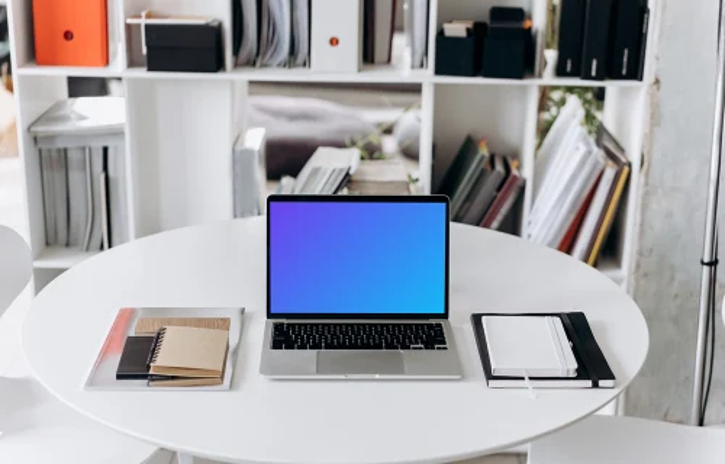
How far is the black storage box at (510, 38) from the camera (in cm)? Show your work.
Endpoints: (507, 6), (507, 78)
Real size ≈ 19.0 cm
Apparent size = 78 - 6 = 72 px
Focal length ≈ 1060 px
Distance = focal length × real size / apparent size = 1060 × 19.0 / 72 = 279.7 cm
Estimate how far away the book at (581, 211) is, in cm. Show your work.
Endpoints: (601, 171), (561, 252)
Real size ≈ 25.1 cm
Apparent size = √((601 - 561)² + (252 - 171)²) = 90 px
Distance = focal length × real size / apparent size = 1060 × 25.1 / 90 = 295.6 cm
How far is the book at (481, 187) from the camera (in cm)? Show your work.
Endpoints: (502, 156), (465, 223)
Real size ≈ 21.5 cm
Apparent size = √((502 - 465)² + (223 - 156)²) = 77 px
Distance = focal length × real size / apparent size = 1060 × 21.5 / 77 = 296.0 cm
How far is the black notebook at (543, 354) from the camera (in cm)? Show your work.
Endpoints: (477, 349), (601, 349)
Real size ≈ 21.1 cm
Apparent size = 601 - 477 = 124 px
Distance = focal length × real size / apparent size = 1060 × 21.1 / 124 = 180.4 cm
